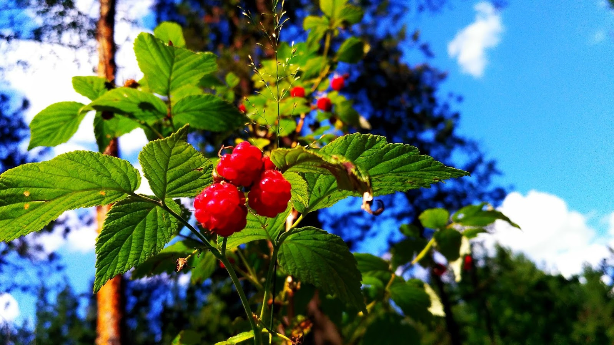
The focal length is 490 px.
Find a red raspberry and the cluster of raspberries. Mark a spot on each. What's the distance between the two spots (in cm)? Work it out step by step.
Red raspberry: pixel (221, 209), depth ≈ 14.9 cm
Cluster of raspberries: pixel (232, 198), depth ≈ 15.0 cm
Difference across the image ≈ 0.5 cm
Depth difference = 15.0 - 14.9 = 0.1 cm
Total distance = sqrt(difference across the image^2 + depth difference^2) = sqrt(0.5^2 + 0.1^2) = 0.5 cm
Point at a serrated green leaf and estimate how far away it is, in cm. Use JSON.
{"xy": [377, 169], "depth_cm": 15.8}
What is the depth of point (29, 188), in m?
0.157
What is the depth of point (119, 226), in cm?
16.0
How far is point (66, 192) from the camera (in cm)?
15.8
